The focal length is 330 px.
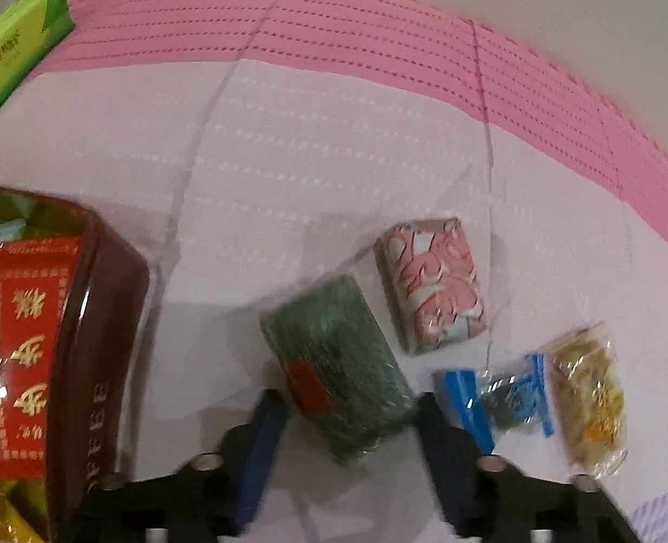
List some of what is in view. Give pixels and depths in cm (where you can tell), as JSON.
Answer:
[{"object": "desk", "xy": [325, 173], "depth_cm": 15.0}, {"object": "pink patterned packet", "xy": [430, 284], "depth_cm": 11.8}, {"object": "red packet", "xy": [24, 356]}, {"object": "blue-ended clear sweet wrapper", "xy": [504, 403]}, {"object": "green tissue pack", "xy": [3, 59]}, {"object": "brown toffee box", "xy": [97, 356], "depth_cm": 8.9}]

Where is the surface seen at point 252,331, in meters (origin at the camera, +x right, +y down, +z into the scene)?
(-0.032, 0.023, 0.125)

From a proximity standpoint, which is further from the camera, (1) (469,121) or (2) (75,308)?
(1) (469,121)

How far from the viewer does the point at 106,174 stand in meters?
0.134

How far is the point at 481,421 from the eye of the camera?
11.4cm

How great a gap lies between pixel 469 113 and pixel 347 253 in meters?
0.129

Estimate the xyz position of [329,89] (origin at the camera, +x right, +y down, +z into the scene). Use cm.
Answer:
(-0.3, -10.2, 16.7)

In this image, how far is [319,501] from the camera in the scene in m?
0.109

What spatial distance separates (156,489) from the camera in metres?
0.061

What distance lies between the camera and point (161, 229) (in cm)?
13.0

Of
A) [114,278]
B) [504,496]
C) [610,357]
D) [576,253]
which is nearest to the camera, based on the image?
[504,496]

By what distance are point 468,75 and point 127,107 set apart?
0.219 m

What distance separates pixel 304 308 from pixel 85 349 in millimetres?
75

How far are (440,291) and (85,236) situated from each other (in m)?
0.121

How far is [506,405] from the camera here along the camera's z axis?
0.115 m

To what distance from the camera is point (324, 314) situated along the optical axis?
107mm

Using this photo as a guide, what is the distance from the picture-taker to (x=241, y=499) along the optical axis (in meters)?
0.062

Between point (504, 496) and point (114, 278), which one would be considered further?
point (114, 278)
